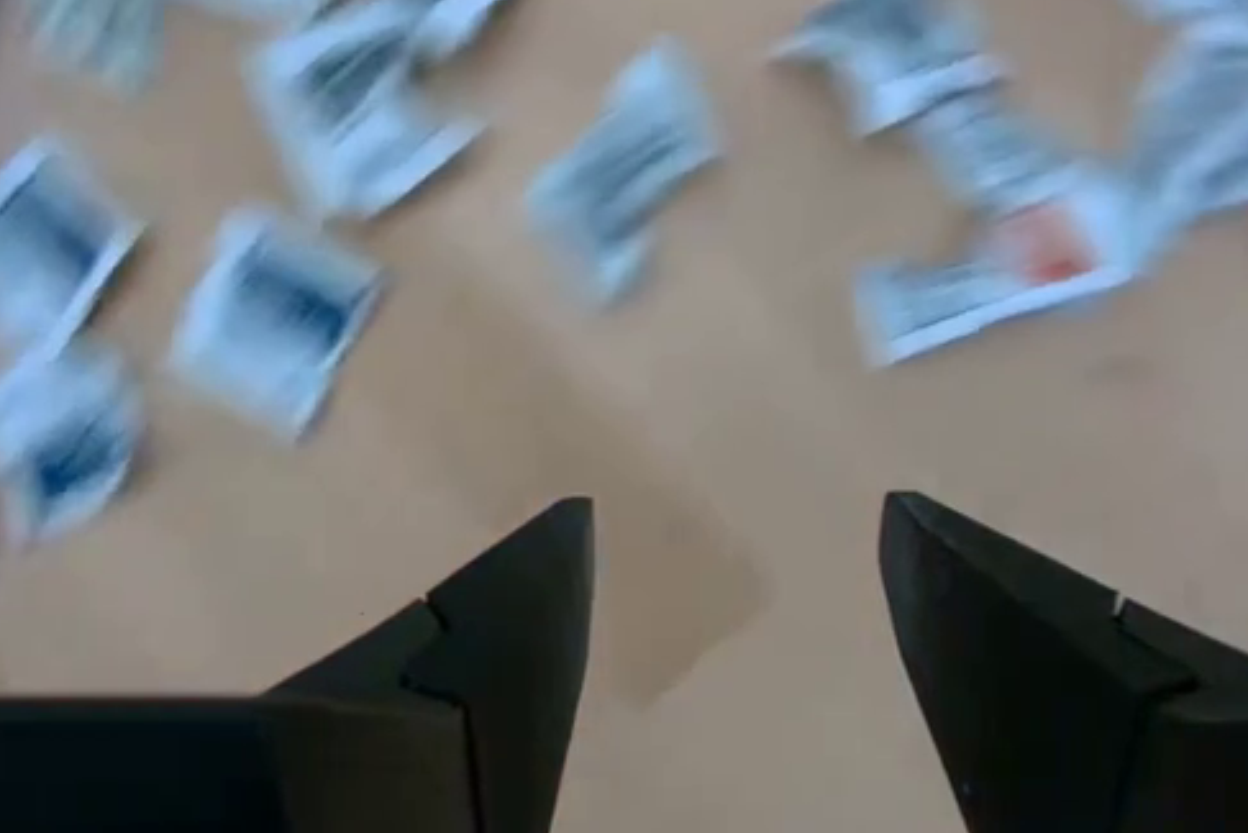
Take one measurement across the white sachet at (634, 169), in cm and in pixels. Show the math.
Physical size ≈ 5.6 cm
Edges: (562, 258), (701, 89)
Size in pixels = √((701 − 562)² + (258 − 89)²) = 219 px
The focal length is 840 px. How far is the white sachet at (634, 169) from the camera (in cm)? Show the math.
Depth = focal length × physical size / size in pixels = 840 × 5.6 / 219 = 21.5 cm
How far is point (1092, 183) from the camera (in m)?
0.202
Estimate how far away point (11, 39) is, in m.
0.241
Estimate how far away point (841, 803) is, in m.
0.209
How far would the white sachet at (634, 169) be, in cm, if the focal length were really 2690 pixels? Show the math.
Depth = focal length × physical size / size in pixels = 2690 × 5.6 / 219 = 68.8 cm
